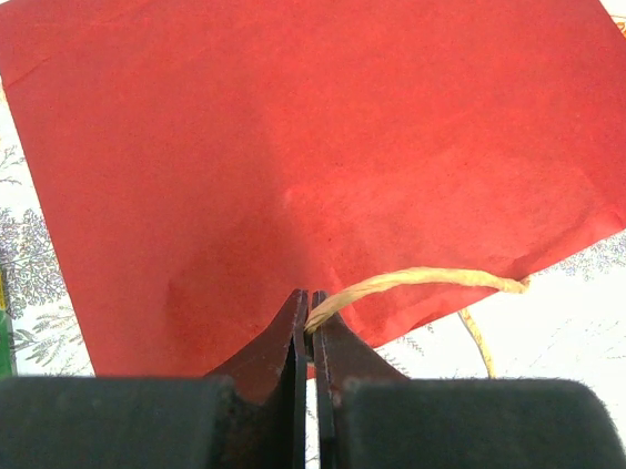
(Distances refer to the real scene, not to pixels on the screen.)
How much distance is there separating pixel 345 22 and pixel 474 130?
0.300ft

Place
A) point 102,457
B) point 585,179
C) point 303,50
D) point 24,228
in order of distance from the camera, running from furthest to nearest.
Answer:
point 24,228
point 303,50
point 585,179
point 102,457

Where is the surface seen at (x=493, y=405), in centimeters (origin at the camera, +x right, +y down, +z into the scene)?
(1.4, 1.3, 3.3)

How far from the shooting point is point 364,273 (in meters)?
0.21

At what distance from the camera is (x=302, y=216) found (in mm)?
214

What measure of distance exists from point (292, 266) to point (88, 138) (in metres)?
0.13

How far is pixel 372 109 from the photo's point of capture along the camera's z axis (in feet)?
0.74

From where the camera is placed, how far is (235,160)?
8.69 inches

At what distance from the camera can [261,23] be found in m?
0.24

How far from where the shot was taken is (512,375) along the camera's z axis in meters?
0.30

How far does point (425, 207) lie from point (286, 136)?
79mm

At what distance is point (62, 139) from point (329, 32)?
152 mm

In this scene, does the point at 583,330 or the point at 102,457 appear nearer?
the point at 102,457

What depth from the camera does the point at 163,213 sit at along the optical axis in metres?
0.22

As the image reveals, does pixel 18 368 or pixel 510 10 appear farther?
pixel 18 368

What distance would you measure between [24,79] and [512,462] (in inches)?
11.07

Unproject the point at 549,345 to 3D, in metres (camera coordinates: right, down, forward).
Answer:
(0.169, 0.079, 0.300)

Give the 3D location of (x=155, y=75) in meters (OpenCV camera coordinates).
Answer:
(-0.084, -0.085, 0.234)

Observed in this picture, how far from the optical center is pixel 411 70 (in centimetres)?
22.9

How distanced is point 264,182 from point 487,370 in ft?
0.68

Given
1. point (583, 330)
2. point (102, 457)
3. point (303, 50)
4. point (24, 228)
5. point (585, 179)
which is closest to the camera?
point (102, 457)

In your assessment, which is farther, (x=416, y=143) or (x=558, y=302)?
(x=558, y=302)

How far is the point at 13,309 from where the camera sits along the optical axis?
32.1 cm
